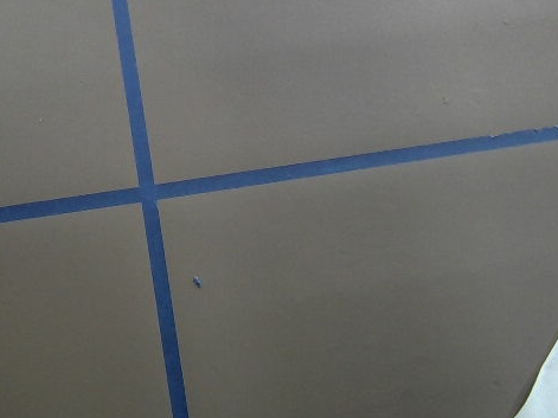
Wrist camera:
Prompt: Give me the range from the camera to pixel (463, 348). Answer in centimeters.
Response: 37.1

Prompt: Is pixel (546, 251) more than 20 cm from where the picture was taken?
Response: yes

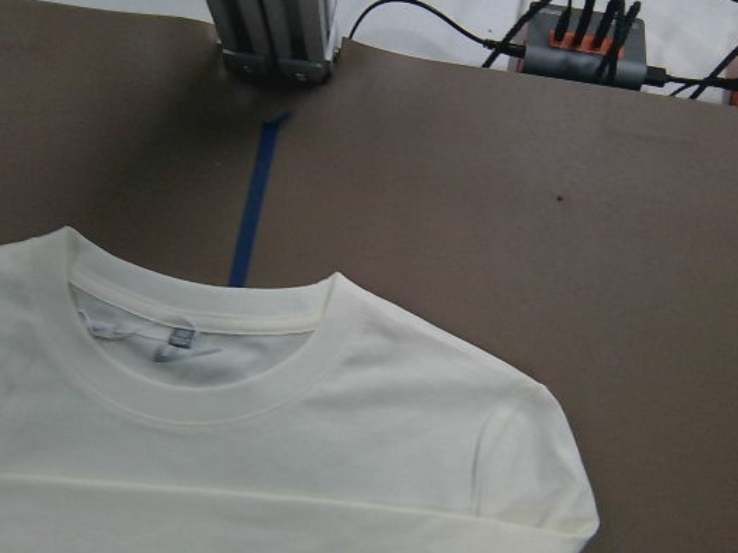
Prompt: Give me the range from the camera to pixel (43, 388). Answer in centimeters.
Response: 38.0

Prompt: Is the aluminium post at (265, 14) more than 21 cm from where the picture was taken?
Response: yes

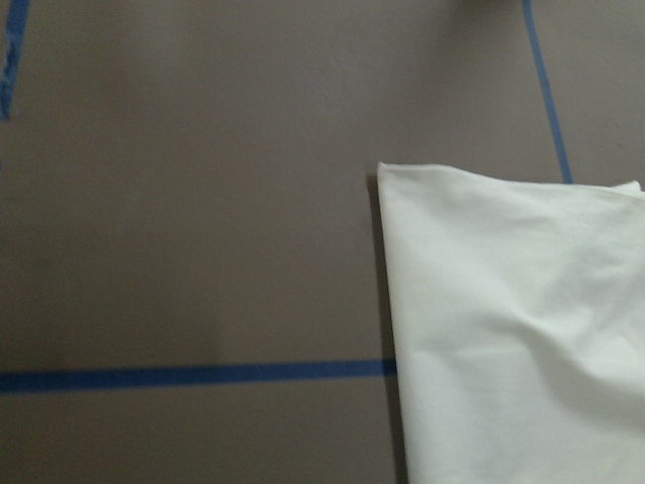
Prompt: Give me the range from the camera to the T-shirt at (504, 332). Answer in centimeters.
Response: 29.6

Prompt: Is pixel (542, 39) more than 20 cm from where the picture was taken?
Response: yes

